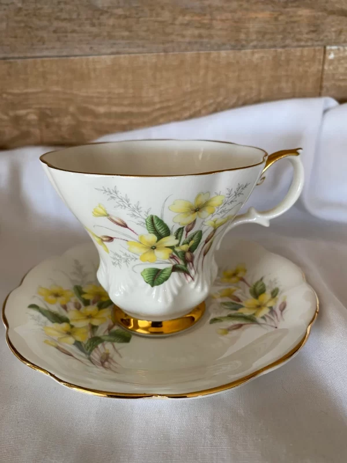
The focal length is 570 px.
The width across the white porcelain cup works out to 3.5 inches.
Of the white porcelain cup and the gold foot, the shallower in depth is the white porcelain cup.
Based on the photo, the length of the gold foot is estimated at 1.4 inches.
